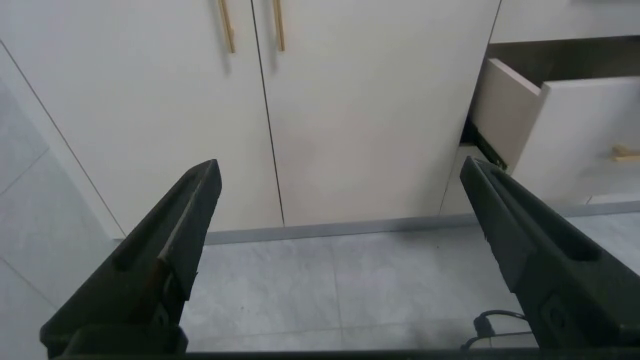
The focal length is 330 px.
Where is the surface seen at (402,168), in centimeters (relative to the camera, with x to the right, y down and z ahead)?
(18.4, -3.1, 72.5)

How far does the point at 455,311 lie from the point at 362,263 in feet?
0.811

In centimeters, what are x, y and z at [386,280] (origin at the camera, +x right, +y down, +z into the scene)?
(16.7, 24.8, 81.5)

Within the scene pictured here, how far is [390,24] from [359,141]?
0.747 ft

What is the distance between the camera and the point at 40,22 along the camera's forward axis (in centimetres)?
47.5

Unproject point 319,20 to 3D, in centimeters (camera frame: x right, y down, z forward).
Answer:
(-0.2, -25.5, 50.7)

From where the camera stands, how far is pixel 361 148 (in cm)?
67.9

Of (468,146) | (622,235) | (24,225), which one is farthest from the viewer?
(622,235)

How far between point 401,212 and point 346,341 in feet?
1.095

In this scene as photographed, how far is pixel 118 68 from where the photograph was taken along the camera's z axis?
526 millimetres

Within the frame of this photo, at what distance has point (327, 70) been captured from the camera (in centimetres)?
56.0

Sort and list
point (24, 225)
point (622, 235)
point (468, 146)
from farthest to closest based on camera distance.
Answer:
point (622, 235)
point (468, 146)
point (24, 225)

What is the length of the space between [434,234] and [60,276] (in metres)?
0.891

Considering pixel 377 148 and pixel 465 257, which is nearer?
pixel 377 148

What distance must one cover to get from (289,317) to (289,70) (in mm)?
540

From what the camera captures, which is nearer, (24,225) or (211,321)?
(24,225)

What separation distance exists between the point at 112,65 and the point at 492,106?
668mm

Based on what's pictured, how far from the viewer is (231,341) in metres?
0.702

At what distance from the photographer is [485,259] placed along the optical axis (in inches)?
33.73

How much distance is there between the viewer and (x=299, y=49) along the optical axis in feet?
1.750

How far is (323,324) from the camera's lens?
730 mm

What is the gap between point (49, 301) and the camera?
58.9 cm

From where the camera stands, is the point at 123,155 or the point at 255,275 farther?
the point at 255,275
